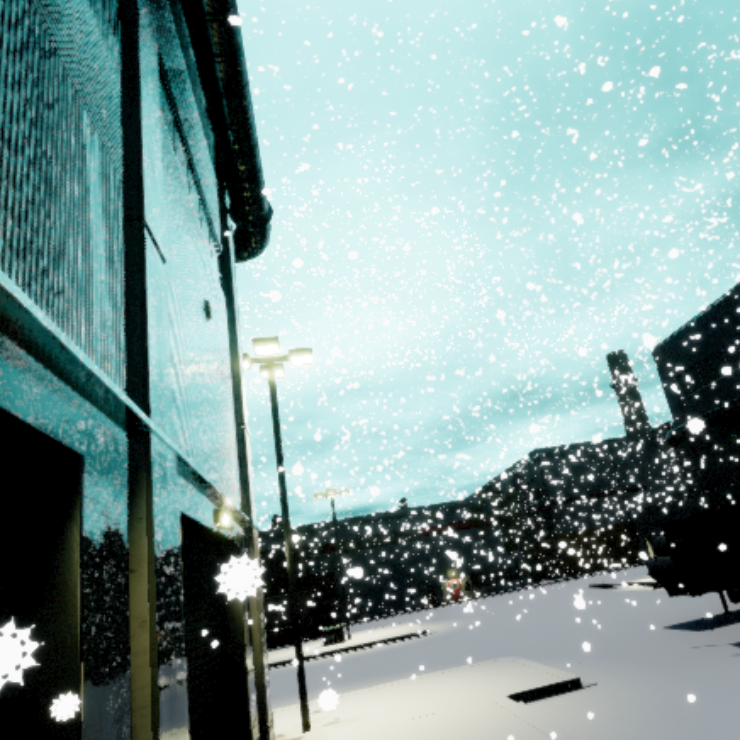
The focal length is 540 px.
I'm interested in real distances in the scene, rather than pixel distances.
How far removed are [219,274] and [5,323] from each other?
1238cm

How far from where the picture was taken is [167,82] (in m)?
11.0

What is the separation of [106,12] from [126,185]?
2.14 meters

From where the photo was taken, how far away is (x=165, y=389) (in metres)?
6.64

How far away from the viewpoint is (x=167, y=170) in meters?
9.67

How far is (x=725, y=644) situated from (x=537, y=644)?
26.0 ft

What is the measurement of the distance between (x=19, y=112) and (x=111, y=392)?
6.89ft

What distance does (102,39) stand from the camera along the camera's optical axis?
692 centimetres

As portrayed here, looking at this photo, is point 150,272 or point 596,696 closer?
point 150,272

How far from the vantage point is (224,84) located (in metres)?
12.2

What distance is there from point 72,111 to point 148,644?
4.89 meters

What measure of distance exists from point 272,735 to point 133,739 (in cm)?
873

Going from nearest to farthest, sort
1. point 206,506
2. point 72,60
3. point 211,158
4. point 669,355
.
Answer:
point 72,60 < point 206,506 < point 211,158 < point 669,355

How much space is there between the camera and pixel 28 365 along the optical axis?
156 inches

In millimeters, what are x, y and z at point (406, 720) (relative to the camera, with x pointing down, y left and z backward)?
(7979, -866, -11715)

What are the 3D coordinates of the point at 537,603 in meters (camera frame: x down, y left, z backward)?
(17.29, -12.42, -37.52)

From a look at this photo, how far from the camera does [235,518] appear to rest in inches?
458

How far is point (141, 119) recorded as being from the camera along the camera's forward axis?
733 centimetres

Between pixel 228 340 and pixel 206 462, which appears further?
pixel 228 340

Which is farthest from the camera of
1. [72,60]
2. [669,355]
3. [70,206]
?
[669,355]

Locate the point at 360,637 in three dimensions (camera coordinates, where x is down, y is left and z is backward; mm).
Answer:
(18037, 459, -35459)

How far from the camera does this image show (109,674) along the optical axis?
176 inches
